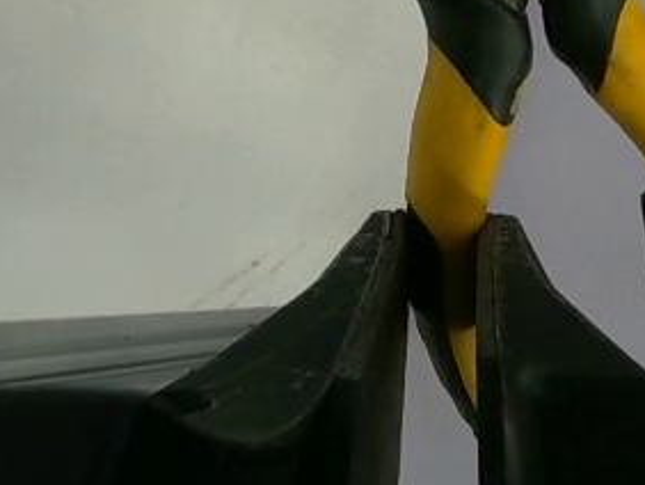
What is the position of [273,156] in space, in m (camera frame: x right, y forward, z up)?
(-0.028, 0.545, 0.052)

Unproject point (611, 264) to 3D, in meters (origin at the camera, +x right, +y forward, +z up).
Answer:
(0.229, 0.692, -0.019)

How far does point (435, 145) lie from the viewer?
0.127 metres

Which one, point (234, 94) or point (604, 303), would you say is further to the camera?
point (604, 303)

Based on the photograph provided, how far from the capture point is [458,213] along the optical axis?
13.1cm

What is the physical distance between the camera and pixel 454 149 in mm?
126

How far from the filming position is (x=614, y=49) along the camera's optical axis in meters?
0.114

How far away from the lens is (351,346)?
0.092m

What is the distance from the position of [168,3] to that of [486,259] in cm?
33.1

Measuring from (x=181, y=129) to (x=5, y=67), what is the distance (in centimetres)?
11.4

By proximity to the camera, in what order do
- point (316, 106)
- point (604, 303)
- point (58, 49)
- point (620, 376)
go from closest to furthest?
point (620, 376) → point (58, 49) → point (316, 106) → point (604, 303)

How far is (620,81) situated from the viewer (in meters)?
0.117

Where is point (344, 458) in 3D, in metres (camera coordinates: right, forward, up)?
(0.002, 0.081, -0.019)

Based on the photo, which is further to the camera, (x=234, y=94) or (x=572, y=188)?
(x=572, y=188)

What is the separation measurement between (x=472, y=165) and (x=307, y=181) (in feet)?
1.536

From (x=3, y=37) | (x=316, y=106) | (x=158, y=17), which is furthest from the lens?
(x=316, y=106)

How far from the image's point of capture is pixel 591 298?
70.2 cm

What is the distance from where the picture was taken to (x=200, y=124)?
0.474m

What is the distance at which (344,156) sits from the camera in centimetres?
61.6

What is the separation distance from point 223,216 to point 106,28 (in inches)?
6.32

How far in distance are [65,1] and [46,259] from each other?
0.121m

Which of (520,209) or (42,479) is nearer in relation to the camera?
(42,479)

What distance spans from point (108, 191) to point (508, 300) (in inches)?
14.19
